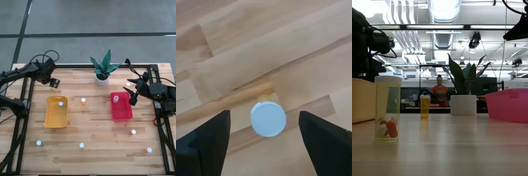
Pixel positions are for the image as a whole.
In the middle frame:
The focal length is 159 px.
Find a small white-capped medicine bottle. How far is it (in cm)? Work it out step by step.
Location: (268, 119)
Opposite edges: (251, 116), (286, 116)
Size in pixels = 286 - 251 = 35 px
Physical size: about 2.6 cm
Depth = focal length * physical size / size in pixels = 159 * 2.6 / 35 = 11.8 cm
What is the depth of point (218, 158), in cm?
8.0
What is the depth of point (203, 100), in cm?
17.9
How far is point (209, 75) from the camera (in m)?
0.175
